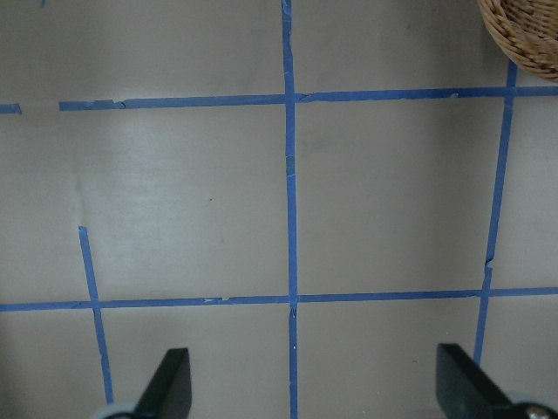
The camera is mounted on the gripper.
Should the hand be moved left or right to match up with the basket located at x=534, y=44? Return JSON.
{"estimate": "right"}
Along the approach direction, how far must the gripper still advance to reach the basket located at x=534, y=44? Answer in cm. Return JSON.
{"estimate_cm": 25.0}
